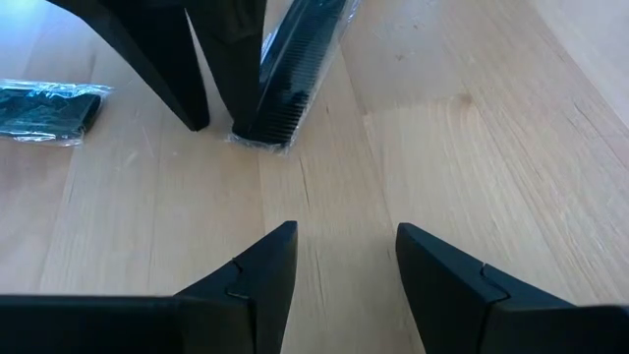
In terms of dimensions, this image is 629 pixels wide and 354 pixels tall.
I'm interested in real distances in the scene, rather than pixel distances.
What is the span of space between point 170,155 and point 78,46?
4.64 inches

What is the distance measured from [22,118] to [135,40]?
0.340 feet

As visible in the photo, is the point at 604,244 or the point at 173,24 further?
the point at 173,24

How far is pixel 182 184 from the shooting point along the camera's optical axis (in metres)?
0.14

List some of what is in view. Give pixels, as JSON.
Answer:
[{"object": "clear packet", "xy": [296, 69]}]

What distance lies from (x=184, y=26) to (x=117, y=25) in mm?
32

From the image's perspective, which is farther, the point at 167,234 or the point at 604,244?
the point at 167,234

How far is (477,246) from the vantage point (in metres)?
0.11

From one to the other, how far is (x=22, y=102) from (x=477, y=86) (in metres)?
0.23

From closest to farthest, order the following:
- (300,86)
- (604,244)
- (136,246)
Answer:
(604,244) → (136,246) → (300,86)

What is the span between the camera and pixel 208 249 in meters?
0.12

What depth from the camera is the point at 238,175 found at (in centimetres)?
13.4

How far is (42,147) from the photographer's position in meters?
0.16

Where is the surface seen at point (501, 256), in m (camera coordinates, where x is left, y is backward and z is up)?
(-0.061, -0.104, -0.025)

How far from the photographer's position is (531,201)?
0.364 ft

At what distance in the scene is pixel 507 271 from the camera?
0.10 m

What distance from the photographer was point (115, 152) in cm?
15.0

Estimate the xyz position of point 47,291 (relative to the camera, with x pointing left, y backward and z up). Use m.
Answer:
(0.105, -0.123, -0.043)
